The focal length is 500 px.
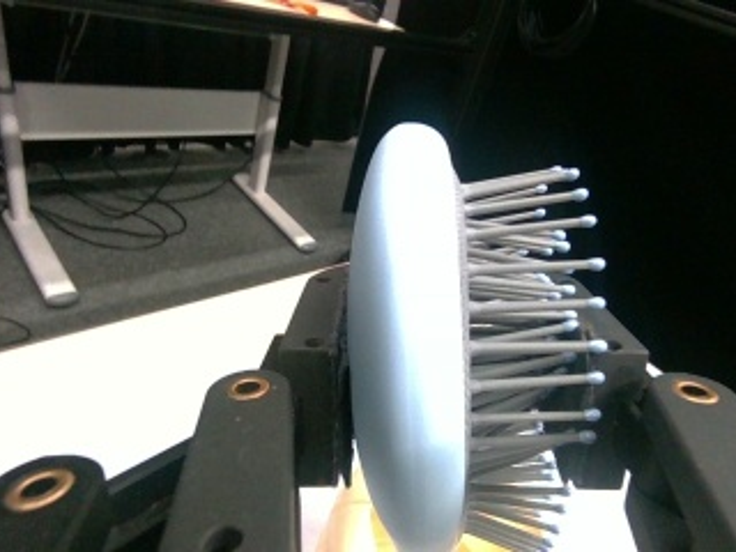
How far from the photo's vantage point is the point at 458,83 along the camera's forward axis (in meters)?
1.390

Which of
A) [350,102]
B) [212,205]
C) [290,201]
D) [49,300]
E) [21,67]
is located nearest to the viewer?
[49,300]

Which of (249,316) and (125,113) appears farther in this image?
(125,113)

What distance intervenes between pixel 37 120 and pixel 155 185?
0.456 m

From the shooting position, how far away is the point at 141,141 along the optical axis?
191.8cm

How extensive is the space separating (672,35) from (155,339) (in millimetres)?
1237

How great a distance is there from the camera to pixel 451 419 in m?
0.068

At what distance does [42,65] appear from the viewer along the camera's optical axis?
140.7cm

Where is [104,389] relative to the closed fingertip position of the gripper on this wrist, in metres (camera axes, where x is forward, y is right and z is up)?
(0.238, -0.196, -0.071)

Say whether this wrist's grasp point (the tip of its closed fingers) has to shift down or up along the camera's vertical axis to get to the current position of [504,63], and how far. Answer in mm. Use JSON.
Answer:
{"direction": "up", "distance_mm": 612}

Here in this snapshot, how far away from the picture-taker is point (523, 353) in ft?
0.265

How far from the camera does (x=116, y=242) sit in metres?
1.500

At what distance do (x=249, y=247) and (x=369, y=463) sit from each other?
1619mm

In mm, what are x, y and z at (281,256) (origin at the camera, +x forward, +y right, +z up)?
(1649, -278, 64)

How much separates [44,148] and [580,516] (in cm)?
189.1

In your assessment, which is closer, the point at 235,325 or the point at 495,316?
the point at 495,316

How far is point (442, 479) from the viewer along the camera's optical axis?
2.69 inches

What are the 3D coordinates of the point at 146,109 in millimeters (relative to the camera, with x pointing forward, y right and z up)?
(1497, -648, 489)

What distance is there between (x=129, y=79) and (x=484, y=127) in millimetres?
1078

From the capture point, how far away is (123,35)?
4.806 feet

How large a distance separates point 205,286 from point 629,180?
116.7 centimetres

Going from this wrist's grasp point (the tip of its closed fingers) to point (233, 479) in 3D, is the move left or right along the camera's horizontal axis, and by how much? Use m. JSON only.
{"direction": "left", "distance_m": 0.031}

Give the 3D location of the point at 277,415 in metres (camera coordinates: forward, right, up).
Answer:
(0.066, -0.012, -0.018)

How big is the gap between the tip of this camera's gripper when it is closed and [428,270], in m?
0.043

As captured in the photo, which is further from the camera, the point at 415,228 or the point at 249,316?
the point at 249,316

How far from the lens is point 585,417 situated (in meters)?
0.077

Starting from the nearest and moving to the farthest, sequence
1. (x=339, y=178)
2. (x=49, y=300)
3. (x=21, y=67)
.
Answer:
(x=49, y=300) < (x=21, y=67) < (x=339, y=178)
